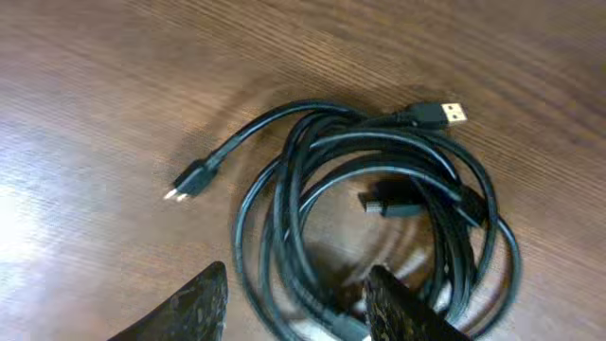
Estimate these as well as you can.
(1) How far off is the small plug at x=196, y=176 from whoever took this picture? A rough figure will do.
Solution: About 6 in
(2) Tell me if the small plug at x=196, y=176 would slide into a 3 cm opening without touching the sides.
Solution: Yes
